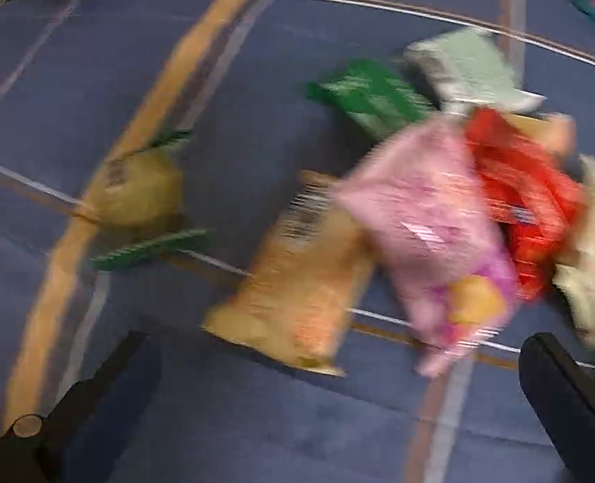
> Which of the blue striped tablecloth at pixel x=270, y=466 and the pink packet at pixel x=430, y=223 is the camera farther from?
I'd go with the blue striped tablecloth.
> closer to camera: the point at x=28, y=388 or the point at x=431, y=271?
I'd say the point at x=431, y=271.
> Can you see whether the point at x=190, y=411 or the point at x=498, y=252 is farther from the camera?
The point at x=190, y=411 is further away.
